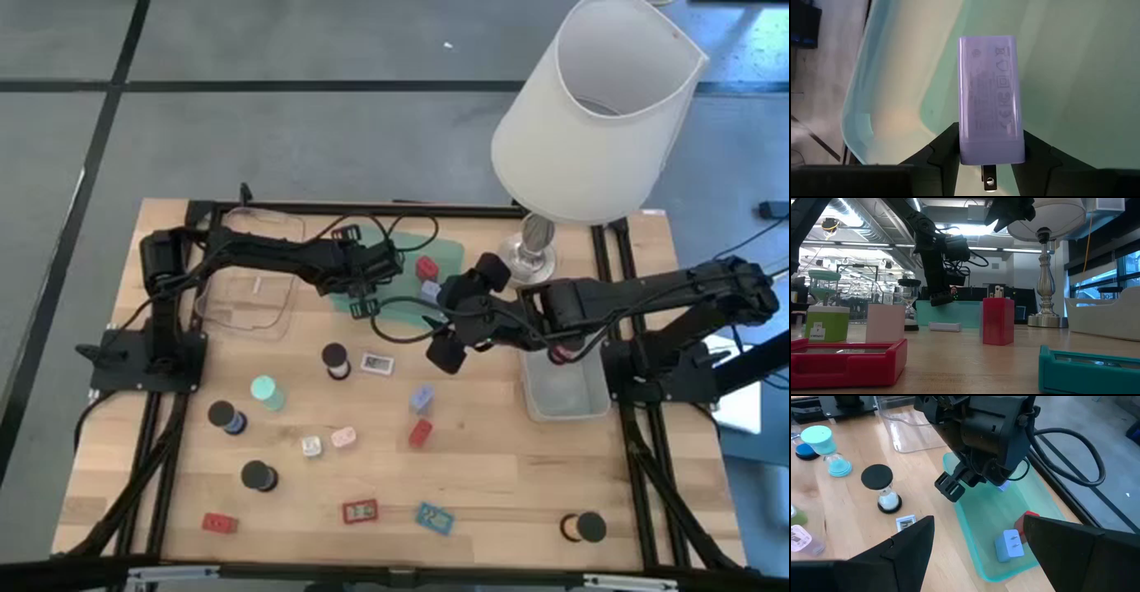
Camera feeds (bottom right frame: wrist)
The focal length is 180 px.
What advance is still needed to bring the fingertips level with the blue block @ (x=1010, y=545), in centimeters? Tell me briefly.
15.1 cm from the fingertips.
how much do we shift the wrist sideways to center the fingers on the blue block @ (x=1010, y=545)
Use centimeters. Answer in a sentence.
My estimate is 6.5 cm to the right.
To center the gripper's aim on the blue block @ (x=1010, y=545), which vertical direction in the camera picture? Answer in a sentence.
I'd say down.
